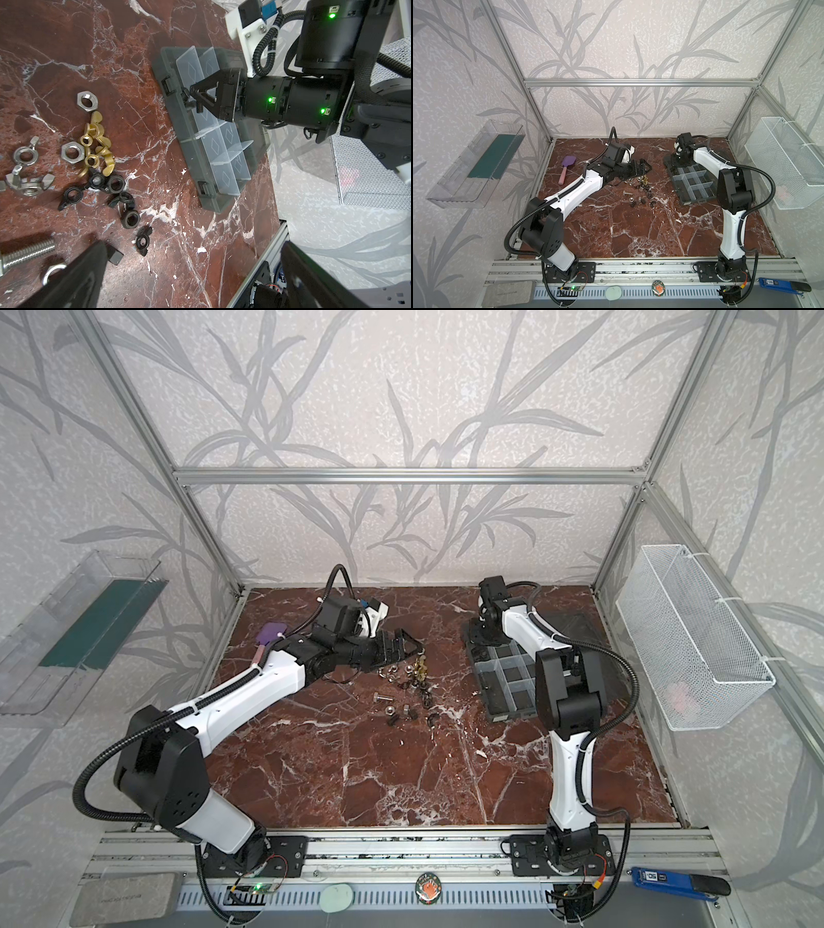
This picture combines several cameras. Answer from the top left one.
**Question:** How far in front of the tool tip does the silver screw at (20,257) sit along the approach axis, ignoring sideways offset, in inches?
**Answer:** 1.9 in.

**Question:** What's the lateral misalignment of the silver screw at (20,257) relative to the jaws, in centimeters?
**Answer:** That's 16.9 cm left.

